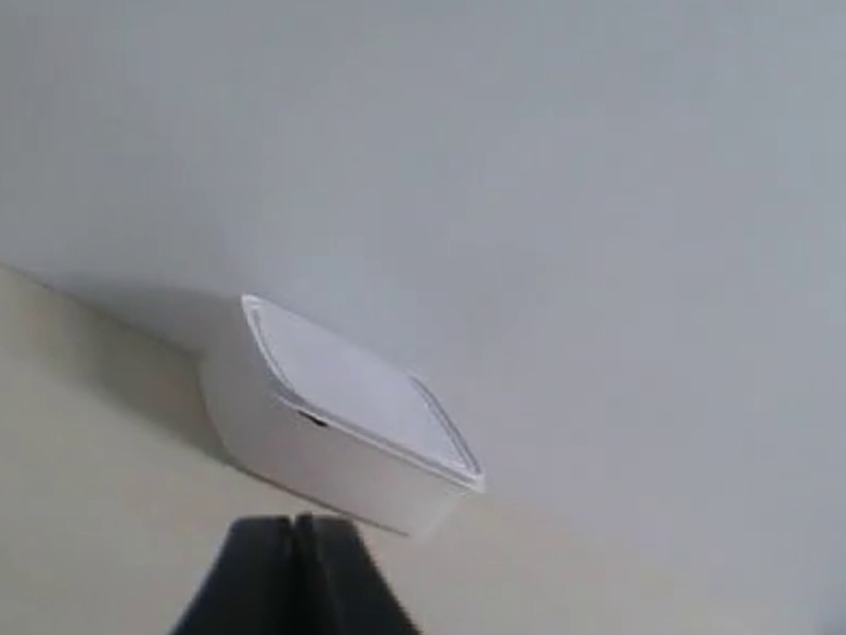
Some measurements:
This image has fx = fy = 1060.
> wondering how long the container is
Roughly 0.200m.
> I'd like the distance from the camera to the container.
That's 0.631m.
